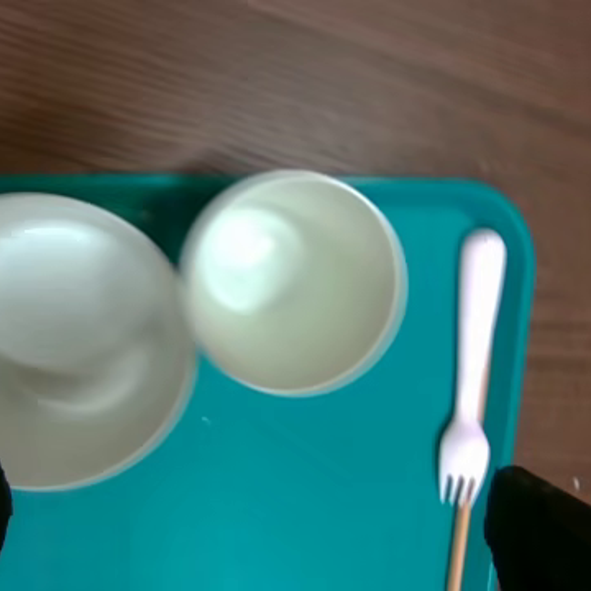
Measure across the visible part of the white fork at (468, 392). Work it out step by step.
Actual size ≈ 15.6 cm
Edges: (459, 504), (482, 231)
Size in the image = √((482 − 459)² + (504 − 231)²) = 274 px
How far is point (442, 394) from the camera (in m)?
0.30
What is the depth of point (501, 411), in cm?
29.2
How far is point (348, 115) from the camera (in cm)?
25.9
